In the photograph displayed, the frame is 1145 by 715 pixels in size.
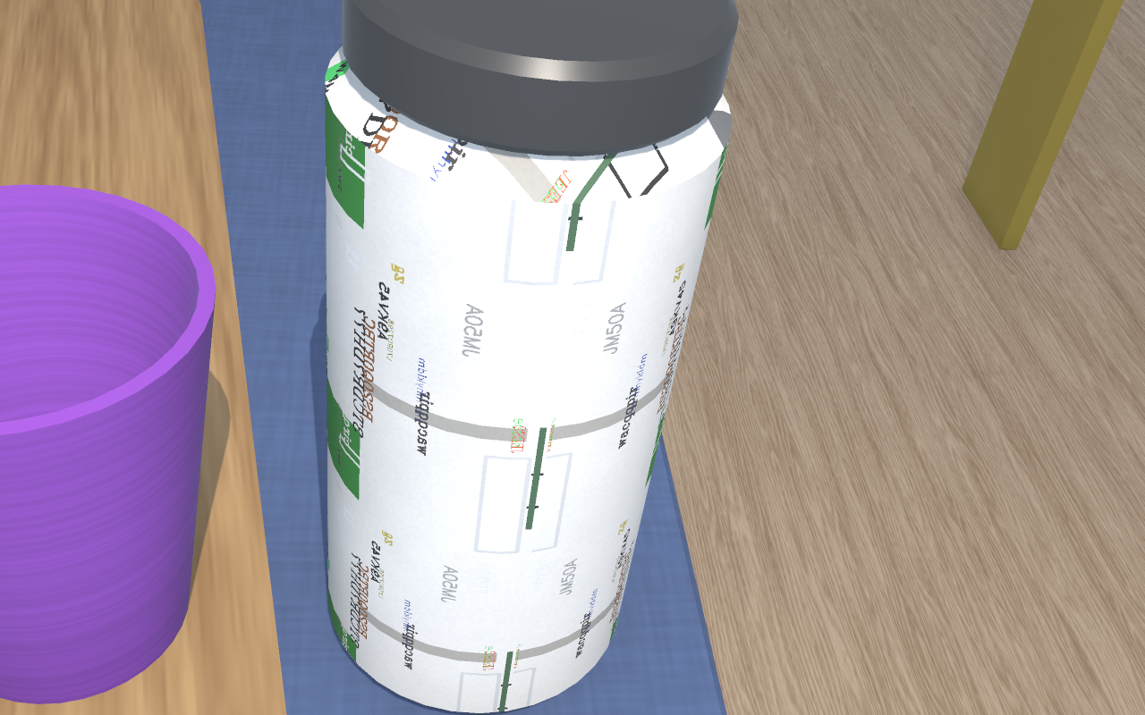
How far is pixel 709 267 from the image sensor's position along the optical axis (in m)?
1.973

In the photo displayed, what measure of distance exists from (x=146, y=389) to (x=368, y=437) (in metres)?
0.038

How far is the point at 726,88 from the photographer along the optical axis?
2464mm

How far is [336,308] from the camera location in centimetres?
21.2

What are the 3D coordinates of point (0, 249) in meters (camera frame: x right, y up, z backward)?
(-0.114, 0.022, -0.246)

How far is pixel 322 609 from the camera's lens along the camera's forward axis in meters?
0.280

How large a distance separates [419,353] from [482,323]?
1.4cm

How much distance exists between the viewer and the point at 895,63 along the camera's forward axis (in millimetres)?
2653

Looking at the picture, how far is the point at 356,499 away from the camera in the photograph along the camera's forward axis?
9.13 inches

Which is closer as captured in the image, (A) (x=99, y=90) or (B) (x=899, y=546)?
(A) (x=99, y=90)

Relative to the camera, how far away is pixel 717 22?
0.184 meters

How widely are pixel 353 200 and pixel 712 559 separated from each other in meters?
1.348

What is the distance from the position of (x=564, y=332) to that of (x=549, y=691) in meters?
0.100

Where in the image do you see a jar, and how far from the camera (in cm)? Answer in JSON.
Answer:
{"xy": [506, 322], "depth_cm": 19.1}

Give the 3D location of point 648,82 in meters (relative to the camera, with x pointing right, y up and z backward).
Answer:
(0.011, 0.038, -0.172)

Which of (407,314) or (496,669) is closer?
(407,314)

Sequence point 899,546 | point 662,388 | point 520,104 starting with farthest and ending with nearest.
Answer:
point 899,546 > point 662,388 > point 520,104

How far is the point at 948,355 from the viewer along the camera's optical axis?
73.69 inches
